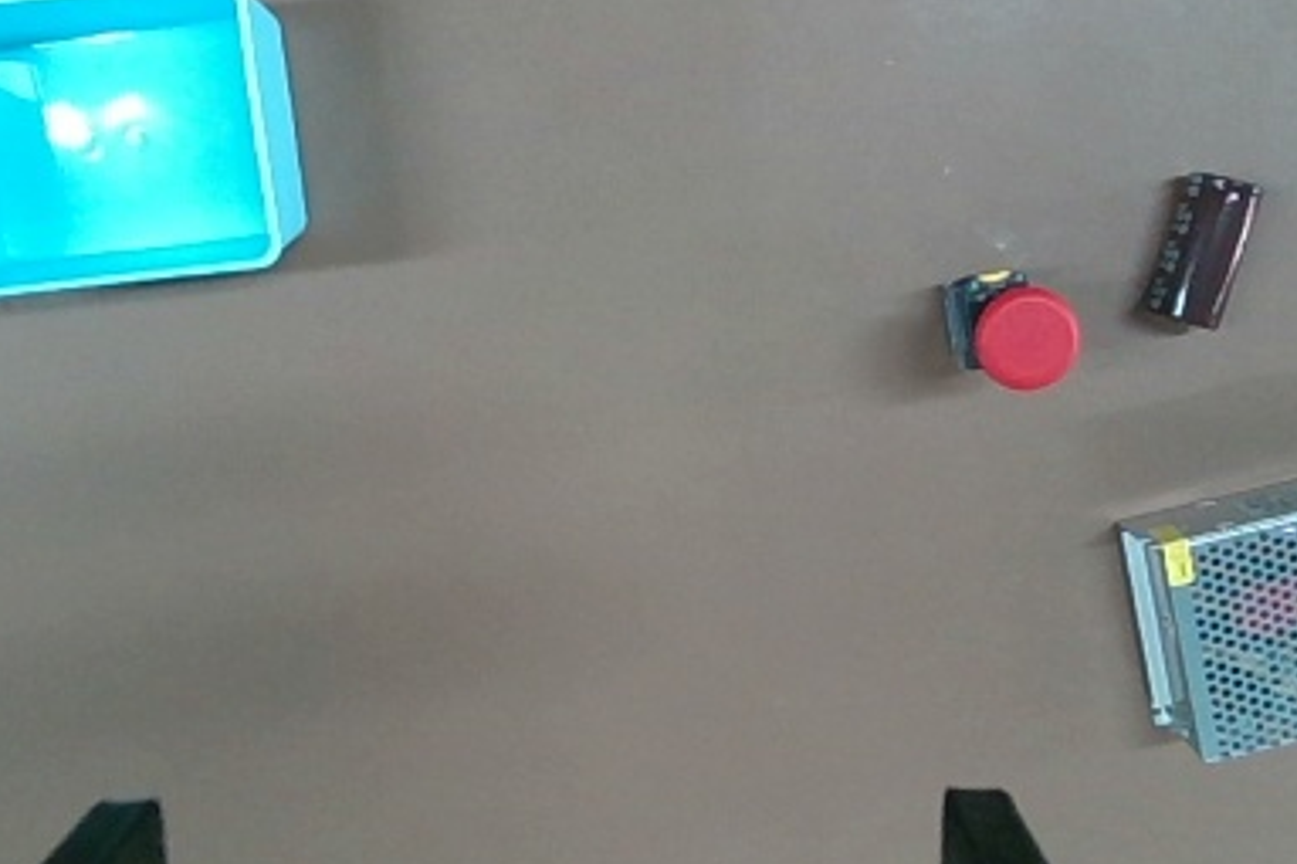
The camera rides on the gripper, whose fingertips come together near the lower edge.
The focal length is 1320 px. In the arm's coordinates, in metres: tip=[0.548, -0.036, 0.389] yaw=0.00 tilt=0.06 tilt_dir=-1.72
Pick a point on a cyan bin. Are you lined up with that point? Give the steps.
Cyan bin: pixel (279, 113)
Spot straight below the gripper: (628, 341)
Offset right in the picture ≈ -0.133 m
Offset up in the picture ≈ 0.098 m
Picture right, in the arm's axes = (cos(yaw), sin(yaw)) = (cos(0.00), sin(0.00)) = (1.000, 0.000)
Picture up, in the arm's axes = (-sin(yaw), cos(yaw)) = (0.000, 1.000)
Move = offset right × picture right + offset up × picture up = -0.133 × (1.000, 0.000) + 0.098 × (0.000, 1.000) = (-0.133, 0.098) m
Target = tip + move = (0.548, -0.036) + (-0.133, 0.098) = (0.415, 0.062) m
Distance to move = √((-0.133)² + 0.098²) = 0.165 m
Lined up (within 0.02 m)? 0.165 ≥ 0.02, so no
